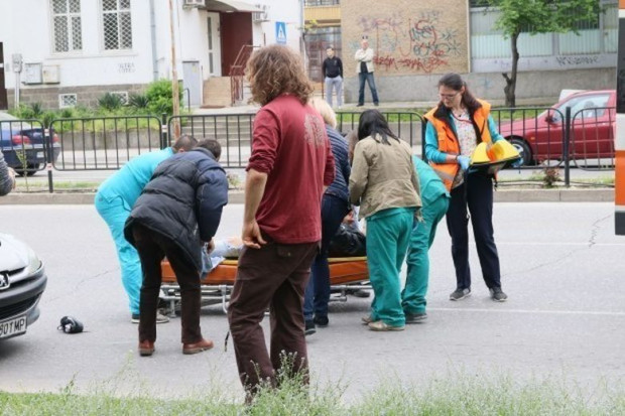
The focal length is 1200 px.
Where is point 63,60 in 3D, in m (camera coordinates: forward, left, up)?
(37.41, 7.79, 4.60)

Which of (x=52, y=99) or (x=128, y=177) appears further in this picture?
(x=52, y=99)

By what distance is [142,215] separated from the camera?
8.11 metres

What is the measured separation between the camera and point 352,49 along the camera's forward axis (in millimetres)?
36219

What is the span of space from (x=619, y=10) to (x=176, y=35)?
2887 centimetres

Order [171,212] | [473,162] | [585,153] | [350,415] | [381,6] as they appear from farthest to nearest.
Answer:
[381,6] → [585,153] → [473,162] → [171,212] → [350,415]

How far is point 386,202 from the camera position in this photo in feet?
29.1

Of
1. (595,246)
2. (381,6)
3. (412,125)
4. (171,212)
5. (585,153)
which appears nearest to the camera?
(171,212)

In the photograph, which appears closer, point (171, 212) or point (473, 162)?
point (171, 212)

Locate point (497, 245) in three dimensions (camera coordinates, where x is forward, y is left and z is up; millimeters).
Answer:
(13141, -2030, -409)

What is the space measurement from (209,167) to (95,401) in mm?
2958

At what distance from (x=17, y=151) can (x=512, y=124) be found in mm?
8785

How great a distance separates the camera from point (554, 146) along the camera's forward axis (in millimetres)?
18797

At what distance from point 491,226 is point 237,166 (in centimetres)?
1073

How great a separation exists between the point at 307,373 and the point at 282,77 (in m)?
1.61

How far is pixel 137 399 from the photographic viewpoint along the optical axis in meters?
5.90

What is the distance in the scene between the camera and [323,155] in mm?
6633

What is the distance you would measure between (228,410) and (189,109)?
96.4 feet

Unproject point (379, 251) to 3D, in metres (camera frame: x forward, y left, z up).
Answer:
(8.97, -0.50, -0.32)

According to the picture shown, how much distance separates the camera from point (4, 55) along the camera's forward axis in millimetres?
37719

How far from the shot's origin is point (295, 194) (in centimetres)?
646

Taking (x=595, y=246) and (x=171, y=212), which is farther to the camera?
(x=595, y=246)

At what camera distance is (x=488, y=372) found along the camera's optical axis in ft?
25.4
